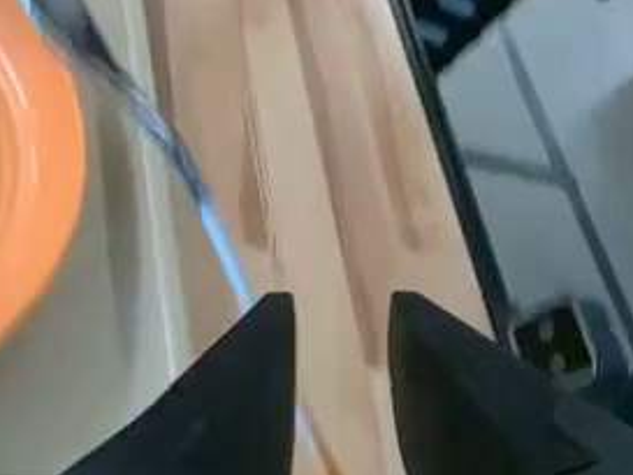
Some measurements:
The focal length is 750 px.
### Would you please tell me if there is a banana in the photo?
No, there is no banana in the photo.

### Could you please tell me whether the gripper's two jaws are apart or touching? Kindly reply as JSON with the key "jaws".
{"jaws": "apart"}

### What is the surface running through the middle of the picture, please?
A wooden surface

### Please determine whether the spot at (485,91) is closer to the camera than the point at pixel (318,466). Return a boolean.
false

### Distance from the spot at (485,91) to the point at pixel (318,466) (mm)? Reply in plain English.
It's about 1965 mm.

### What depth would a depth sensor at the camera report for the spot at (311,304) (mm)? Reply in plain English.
It's about 362 mm away.

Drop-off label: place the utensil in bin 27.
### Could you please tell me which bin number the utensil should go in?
Bin 27

